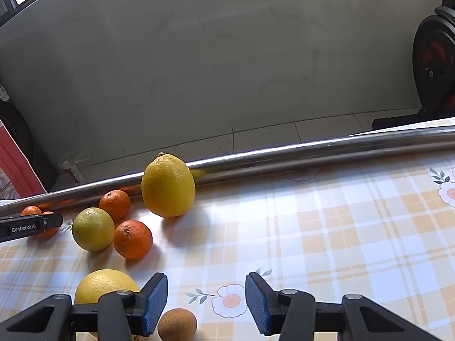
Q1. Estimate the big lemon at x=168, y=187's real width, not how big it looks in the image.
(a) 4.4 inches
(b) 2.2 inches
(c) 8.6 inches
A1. b

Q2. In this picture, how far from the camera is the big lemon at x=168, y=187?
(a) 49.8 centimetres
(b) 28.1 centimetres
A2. b

